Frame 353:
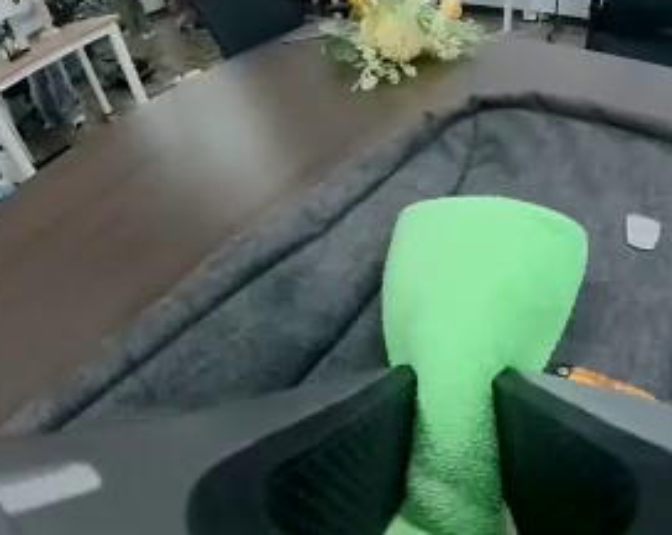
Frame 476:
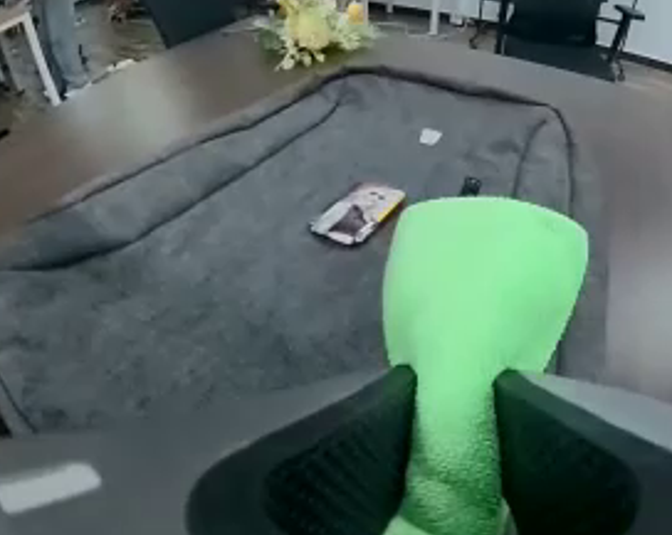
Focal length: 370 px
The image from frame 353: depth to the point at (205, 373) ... 133 millimeters
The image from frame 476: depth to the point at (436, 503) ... 102 millimeters
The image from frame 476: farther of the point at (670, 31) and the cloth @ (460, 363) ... The point at (670, 31)
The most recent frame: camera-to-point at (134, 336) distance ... 203 millimeters
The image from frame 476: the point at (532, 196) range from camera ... 236 millimeters
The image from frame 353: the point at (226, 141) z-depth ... 380 millimeters
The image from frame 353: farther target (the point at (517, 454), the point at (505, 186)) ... The point at (505, 186)
